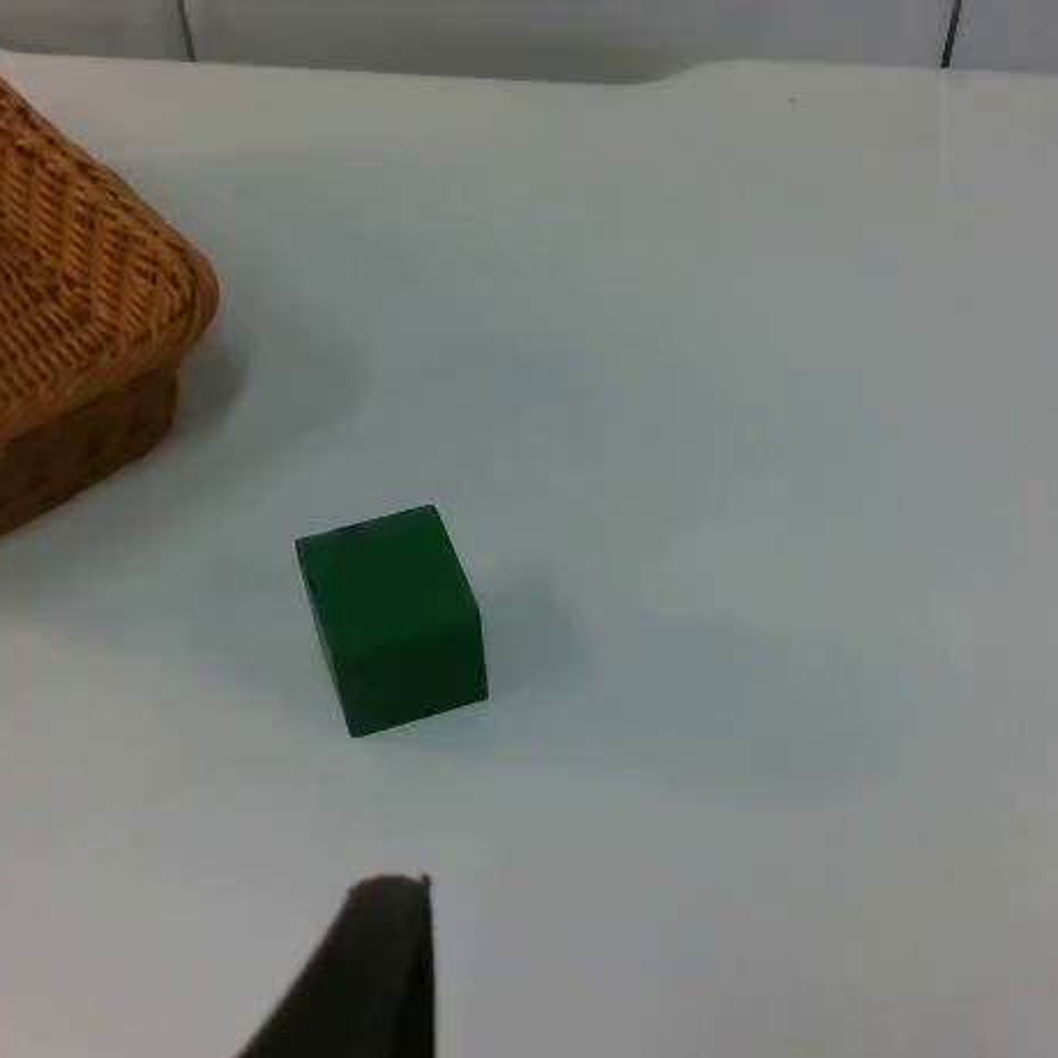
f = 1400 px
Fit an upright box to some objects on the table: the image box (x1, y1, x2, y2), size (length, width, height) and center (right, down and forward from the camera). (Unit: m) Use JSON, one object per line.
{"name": "green cube", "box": [295, 505, 489, 738], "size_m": [0.049, 0.049, 0.051], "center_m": [-0.045, 0.033, 0.459]}

